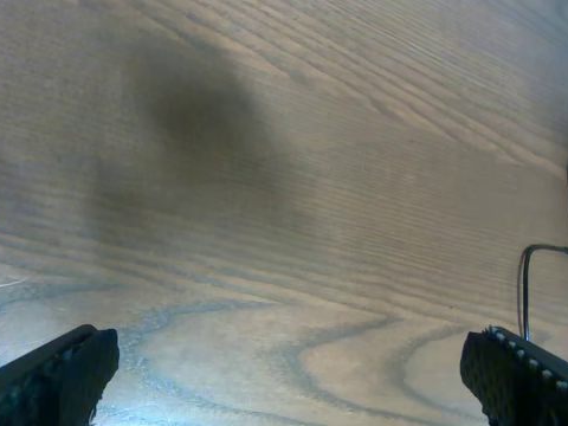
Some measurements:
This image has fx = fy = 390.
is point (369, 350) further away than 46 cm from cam Nope
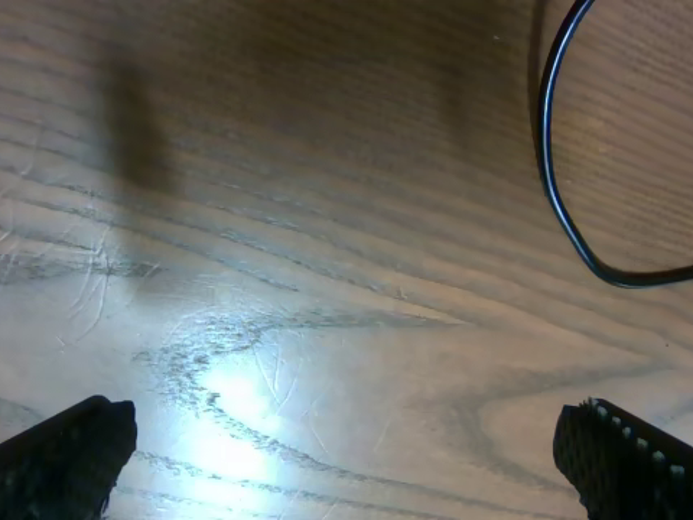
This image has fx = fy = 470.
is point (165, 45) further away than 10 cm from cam Yep
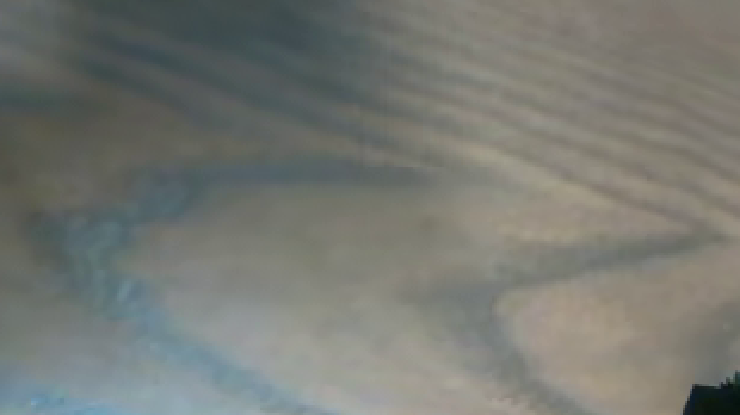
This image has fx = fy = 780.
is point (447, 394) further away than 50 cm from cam Nope
